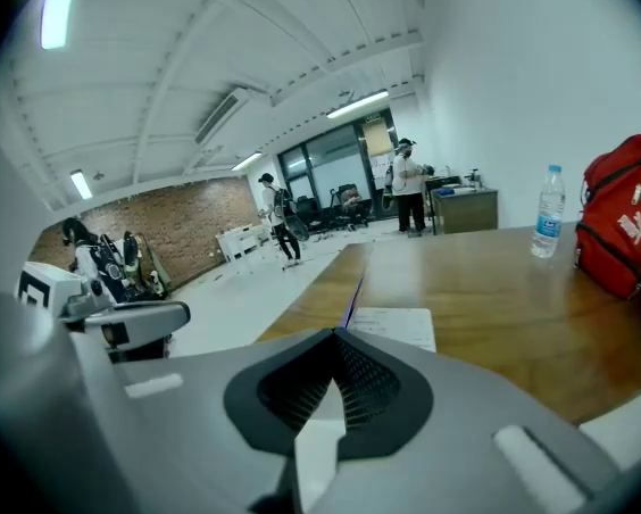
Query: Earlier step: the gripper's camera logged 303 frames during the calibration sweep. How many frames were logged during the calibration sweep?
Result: 303 frames
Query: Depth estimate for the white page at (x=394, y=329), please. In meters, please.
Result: 0.25 m.
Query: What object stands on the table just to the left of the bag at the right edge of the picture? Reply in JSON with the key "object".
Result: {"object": "water bottle"}
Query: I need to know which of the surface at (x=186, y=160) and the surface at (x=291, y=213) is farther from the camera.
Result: The surface at (x=186, y=160).
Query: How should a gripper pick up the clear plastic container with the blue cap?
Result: Grip it gently around the middle and keep it upright, so the thin plastic isn't crushed.
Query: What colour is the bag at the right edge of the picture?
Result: The bag is red.
